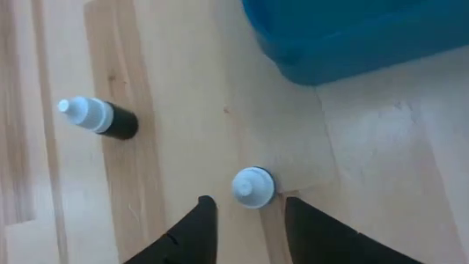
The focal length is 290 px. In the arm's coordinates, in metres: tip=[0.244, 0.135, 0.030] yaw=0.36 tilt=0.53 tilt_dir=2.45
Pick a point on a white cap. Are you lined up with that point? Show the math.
White cap: at (253, 190)
Where the gripper would land: (255, 205)
Error right in the picture ≈ 0.000 m
Error up in the picture ≈ 0.006 m
Picture right, in the arm's axes = (cos(yaw), sin(yaw)) = (cos(0.36), sin(0.36)) = (0.936, 0.352)
Picture up, in the arm's axes = (-sin(yaw), cos(yaw)) = (-0.352, 0.936)
Move = error right * picture right + error up * picture up = 0.000 * (0.936, 0.352) + 0.006 * (-0.352, 0.936) = (-0.002, 0.006) m
Target = tip + move = (0.244, 0.135) + (-0.002, 0.006) = (0.242, 0.141) m
Length of the move = sqrt((-0.002)^2 + 0.006^2) = 0.006 m
Lined up (within 0.02 m)? 0.006 < 0.02, so yes
